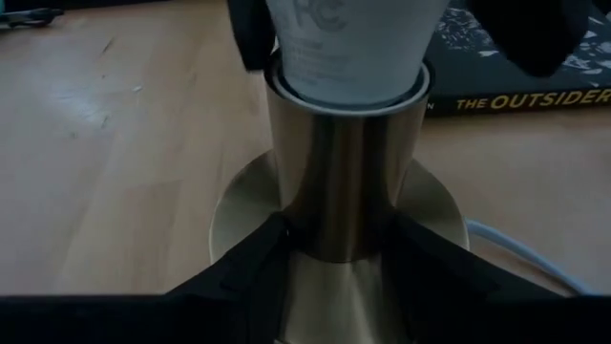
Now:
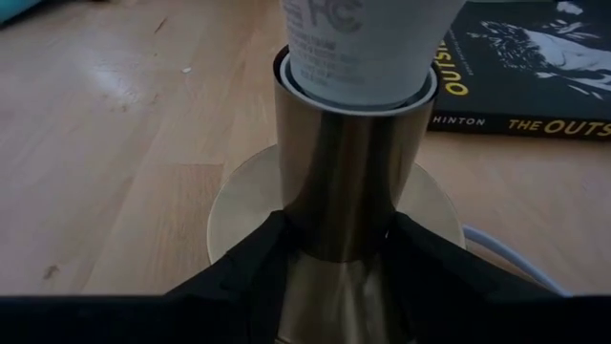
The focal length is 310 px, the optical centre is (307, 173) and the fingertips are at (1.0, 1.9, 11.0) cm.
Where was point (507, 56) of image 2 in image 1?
[451, 39]
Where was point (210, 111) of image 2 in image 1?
[164, 128]
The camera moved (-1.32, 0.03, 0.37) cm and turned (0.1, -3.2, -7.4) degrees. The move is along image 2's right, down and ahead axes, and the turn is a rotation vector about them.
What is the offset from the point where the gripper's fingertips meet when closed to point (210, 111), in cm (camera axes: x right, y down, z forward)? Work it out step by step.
In image 1: (164, 128)
Lens distortion: small
Corrected for the turn = (164, 128) rotated by (-0.1, 3.2, 7.4) degrees = (191, 113)
Disparity in x = 191 − 210 = -19 px
Pixels from centre = 191 − 307 = -116 px
Depth = (focal length × move right − pixels from centre × move ahead) ÷ disparity = (310 × (-1.32) − (-116) × 0.37) ÷ (-19) = (-409.2 − (-42.92)) ÷ (-19) = -366.28 ÷ (-19) = 19.3 cm
Right of the camera = (x − centre x) × depth ÷ focal length = (210 − 307) × 19.3 ÷ 310 = -6.0 cm
Down from the camera = (y − centre y) × depth ÷ focal length = (111 − 173) × 19.3 ÷ 310 = -3.9 cm
From the fingertips = (right, down, depth) − fingertips = (-6.0, -3.9, 19.3) − (1.0, 1.9, 11.0) = (-7.0, -5.8, 8.3) cm
Would closing now pinch that exact spot? no
